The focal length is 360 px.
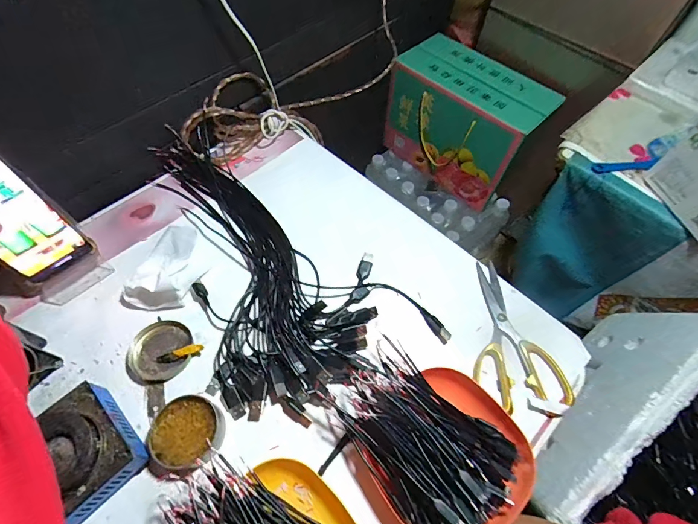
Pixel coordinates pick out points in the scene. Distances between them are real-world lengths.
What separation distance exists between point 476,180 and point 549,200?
212 millimetres

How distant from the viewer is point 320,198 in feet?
1.75

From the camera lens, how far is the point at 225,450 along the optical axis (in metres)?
0.35

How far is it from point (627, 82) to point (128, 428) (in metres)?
0.87

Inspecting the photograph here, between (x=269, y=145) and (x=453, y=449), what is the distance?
493 mm

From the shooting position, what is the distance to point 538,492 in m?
0.44

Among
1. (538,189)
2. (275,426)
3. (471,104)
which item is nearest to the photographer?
(275,426)

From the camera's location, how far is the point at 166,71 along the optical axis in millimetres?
487

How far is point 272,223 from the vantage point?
48.5cm

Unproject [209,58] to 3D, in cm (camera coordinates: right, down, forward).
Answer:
(-19.2, -27.9, 49.1)

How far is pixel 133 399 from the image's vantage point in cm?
37.6

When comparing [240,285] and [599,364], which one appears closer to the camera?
[240,285]

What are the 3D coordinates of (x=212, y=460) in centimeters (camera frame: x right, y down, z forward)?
(-12.2, 17.7, 31.9)

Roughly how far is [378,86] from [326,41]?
0.826 feet

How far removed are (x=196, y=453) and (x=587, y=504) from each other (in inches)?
16.65

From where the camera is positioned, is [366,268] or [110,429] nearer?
[110,429]

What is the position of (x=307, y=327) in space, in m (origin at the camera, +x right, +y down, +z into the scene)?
(-0.047, 0.074, 0.405)

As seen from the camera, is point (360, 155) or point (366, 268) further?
point (360, 155)

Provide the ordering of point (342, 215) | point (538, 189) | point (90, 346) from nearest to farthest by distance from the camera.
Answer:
1. point (90, 346)
2. point (342, 215)
3. point (538, 189)

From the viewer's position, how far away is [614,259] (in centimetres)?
59.0

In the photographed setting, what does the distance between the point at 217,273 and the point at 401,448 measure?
0.970ft

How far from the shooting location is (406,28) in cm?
73.9

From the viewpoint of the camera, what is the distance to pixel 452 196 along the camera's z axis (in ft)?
2.87
